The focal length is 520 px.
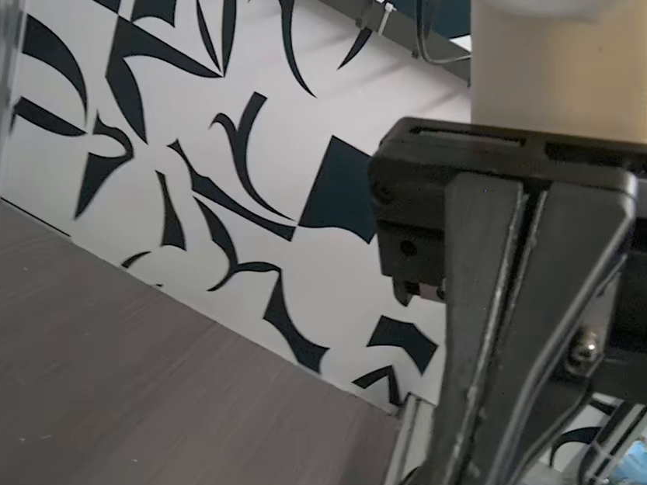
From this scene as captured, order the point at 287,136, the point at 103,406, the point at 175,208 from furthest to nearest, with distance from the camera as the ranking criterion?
the point at 175,208 > the point at 287,136 > the point at 103,406

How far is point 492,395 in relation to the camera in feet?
0.318

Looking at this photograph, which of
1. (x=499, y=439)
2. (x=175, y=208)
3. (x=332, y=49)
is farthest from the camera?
(x=175, y=208)

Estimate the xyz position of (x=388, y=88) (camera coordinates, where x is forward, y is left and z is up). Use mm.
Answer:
(692, -93, 186)

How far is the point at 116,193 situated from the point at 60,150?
0.328 ft

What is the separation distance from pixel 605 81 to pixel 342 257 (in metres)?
0.658

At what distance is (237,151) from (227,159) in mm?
20

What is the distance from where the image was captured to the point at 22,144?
2.931 feet

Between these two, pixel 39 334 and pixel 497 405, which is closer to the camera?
pixel 497 405

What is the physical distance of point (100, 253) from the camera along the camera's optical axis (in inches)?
35.45

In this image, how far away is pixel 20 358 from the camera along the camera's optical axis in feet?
1.981

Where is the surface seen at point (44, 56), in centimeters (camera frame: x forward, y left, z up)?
(84.3, 38.3, 24.3)

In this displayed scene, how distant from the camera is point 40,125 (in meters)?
0.873

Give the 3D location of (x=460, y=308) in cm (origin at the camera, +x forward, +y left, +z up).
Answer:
(10.9, -3.1, -1.4)

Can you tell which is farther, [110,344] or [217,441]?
[110,344]

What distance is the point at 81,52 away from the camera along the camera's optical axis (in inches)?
32.44

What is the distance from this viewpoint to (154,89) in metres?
0.802

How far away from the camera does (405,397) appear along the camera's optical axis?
790 mm

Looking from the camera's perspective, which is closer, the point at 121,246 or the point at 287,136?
the point at 287,136

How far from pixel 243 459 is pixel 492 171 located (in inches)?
20.78

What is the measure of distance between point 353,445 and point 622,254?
1.947ft

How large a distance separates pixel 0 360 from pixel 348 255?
41.7cm

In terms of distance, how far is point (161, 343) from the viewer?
0.703 metres
